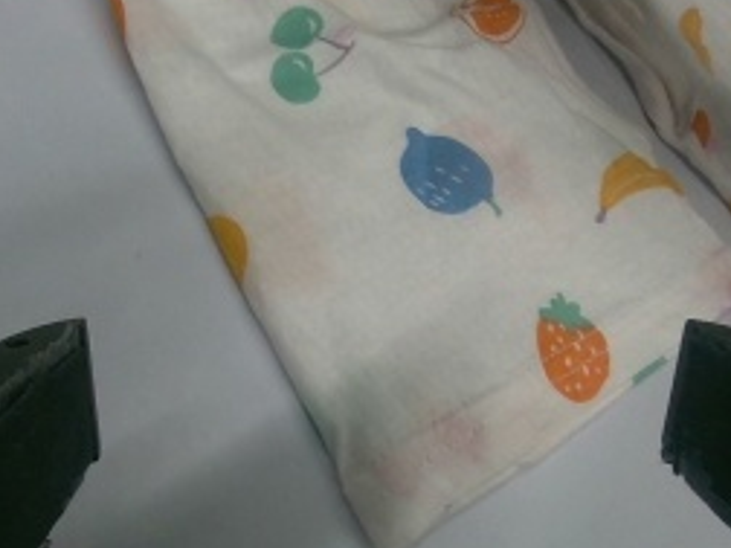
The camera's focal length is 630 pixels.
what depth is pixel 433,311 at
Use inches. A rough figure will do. 6 inches
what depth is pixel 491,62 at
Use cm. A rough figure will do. 21 centimeters
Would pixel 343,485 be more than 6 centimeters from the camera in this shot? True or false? true
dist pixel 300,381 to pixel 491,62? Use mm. 128 millimeters
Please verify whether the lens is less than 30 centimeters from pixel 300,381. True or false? true
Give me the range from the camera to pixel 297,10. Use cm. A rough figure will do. 18 centimeters
